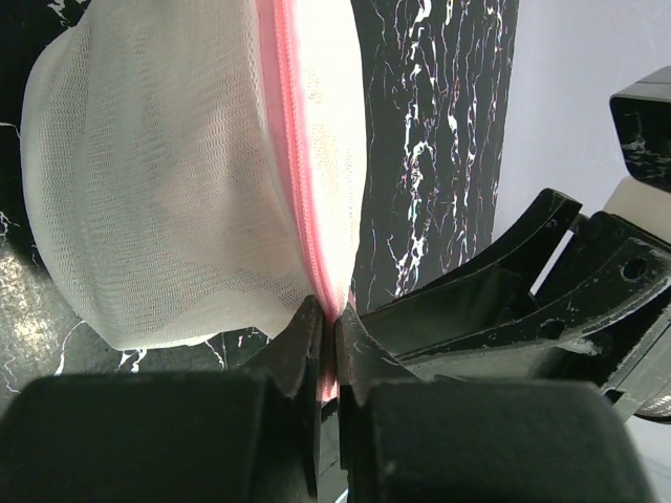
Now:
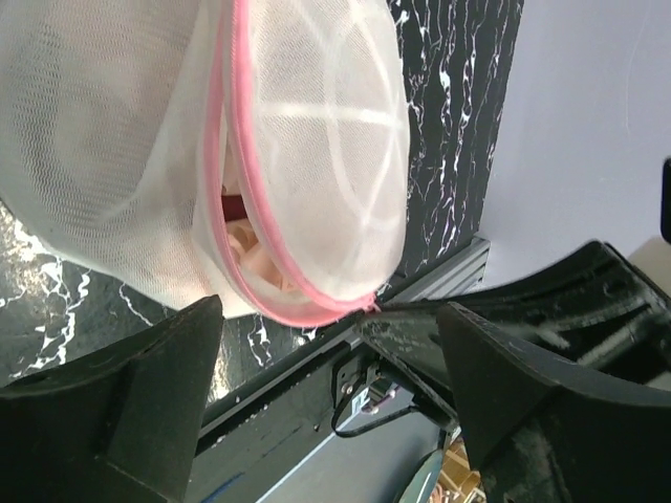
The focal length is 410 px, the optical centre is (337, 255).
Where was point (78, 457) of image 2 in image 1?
on the gripper
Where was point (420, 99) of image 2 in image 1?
[433, 139]
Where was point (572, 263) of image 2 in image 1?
moved
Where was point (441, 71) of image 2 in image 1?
[449, 115]
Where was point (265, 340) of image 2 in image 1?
hidden
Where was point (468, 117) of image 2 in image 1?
[473, 156]
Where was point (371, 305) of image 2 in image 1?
moved
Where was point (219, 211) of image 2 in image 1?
moved
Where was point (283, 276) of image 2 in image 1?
moved
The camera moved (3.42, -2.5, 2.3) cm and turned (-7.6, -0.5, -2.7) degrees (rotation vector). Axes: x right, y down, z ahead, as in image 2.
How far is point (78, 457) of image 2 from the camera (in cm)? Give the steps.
Same point in image 1: it moves with the camera, so can't triangulate
Depth ≈ 6.6 cm
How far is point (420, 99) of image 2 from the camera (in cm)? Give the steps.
Same point in image 1: (433, 139)
Lens distortion: small
Corrected for the turn = (433, 139) rotated by (7.6, 0.5, 2.7) degrees = (448, 82)
Parallax in x = 448 − 420 = 28 px
Pixels from centre = 448 − 337 = 111 px
Depth = (focal length × move right − pixels from centre × move ahead) / parallax = (410 × 3.42 − 111 × 2.3) / 28 = (1402.2 − 255.3) / 28 = 1146.9 / 28 = 41.0 cm
